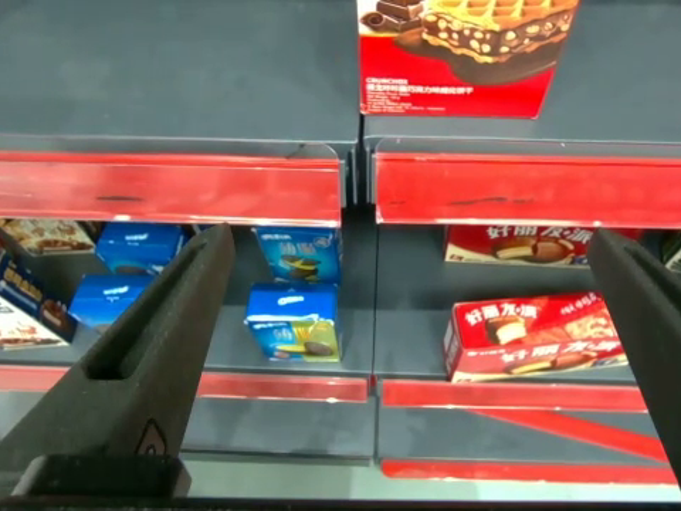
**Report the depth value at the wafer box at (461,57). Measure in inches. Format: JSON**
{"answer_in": 8.8}

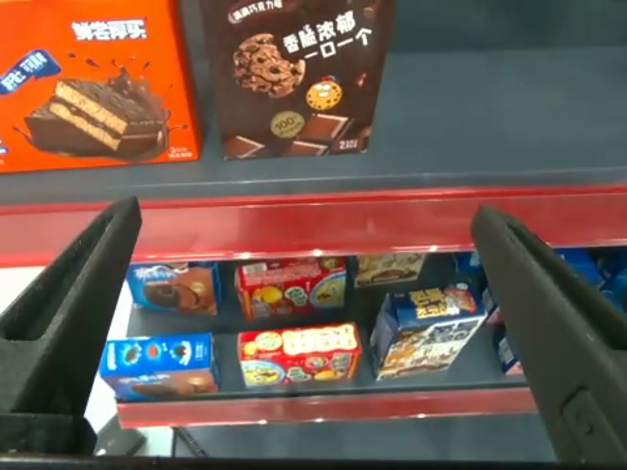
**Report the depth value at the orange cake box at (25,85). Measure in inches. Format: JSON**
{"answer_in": 6.7}

